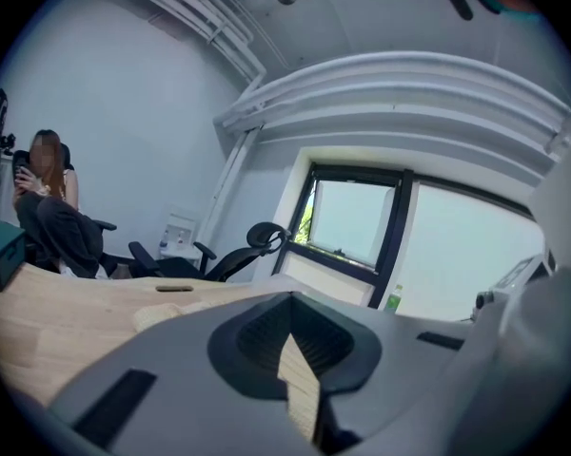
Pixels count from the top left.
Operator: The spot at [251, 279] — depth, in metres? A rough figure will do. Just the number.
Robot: 1.2
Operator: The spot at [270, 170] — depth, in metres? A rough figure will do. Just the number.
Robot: 1.4
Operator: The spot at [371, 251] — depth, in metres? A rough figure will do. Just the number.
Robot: 1.2
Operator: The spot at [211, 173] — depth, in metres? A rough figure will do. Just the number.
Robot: 1.6
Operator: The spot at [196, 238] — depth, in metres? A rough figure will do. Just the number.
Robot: 1.5
